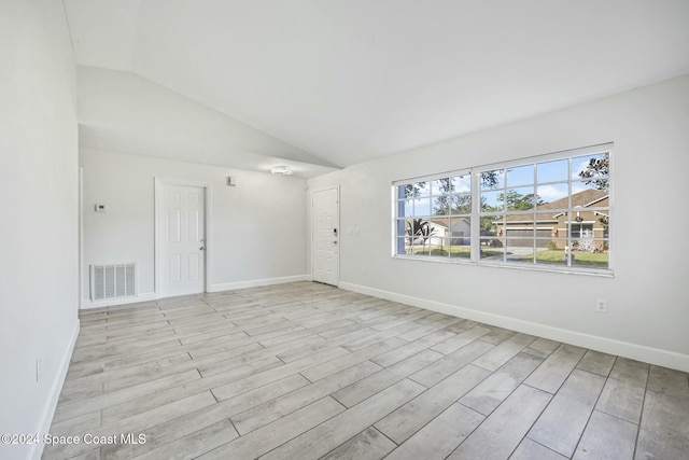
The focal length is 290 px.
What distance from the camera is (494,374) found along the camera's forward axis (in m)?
2.41

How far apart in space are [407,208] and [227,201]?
345 centimetres

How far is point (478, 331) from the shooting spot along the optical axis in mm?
3404

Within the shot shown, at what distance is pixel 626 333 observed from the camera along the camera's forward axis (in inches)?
107

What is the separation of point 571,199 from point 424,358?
2298 mm

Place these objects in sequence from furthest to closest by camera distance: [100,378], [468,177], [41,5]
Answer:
[468,177] > [100,378] > [41,5]

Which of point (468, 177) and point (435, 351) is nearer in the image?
point (435, 351)

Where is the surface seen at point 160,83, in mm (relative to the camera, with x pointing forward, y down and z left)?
(4004, -2026, 2540)

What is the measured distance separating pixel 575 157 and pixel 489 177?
889 mm

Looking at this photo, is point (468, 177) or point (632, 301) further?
point (468, 177)

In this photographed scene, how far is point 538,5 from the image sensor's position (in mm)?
2045

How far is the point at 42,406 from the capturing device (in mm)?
1671

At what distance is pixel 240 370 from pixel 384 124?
3.36 metres

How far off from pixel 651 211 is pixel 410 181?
2.70 metres

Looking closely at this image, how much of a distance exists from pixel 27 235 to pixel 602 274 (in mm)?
4437

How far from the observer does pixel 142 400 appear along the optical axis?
2057 mm

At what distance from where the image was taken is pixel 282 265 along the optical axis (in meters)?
6.41

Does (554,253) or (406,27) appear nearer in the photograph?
(406,27)

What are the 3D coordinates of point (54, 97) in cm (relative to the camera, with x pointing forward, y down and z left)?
(216, -99, 217)

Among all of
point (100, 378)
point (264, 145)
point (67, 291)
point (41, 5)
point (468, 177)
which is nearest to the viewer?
point (41, 5)

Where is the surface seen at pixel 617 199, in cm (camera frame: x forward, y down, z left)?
(279, -29, -263)

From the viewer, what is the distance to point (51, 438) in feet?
5.47

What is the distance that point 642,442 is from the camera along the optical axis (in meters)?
1.68
